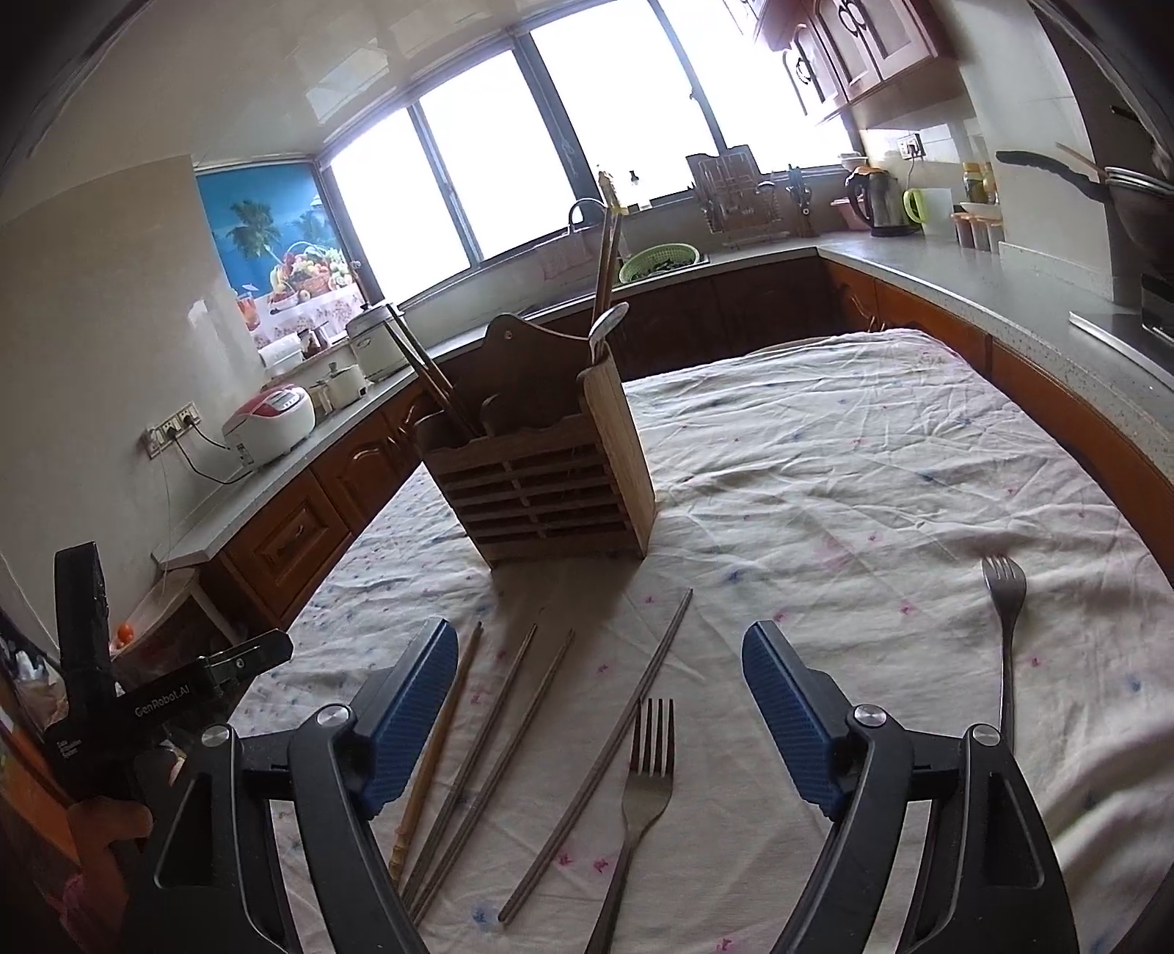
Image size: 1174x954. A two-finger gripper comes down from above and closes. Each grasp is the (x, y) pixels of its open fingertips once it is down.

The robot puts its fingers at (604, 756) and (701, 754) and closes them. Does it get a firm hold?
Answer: No

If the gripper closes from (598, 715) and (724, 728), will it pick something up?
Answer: Yes

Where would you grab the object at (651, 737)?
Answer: [[616, 727], [699, 726]]

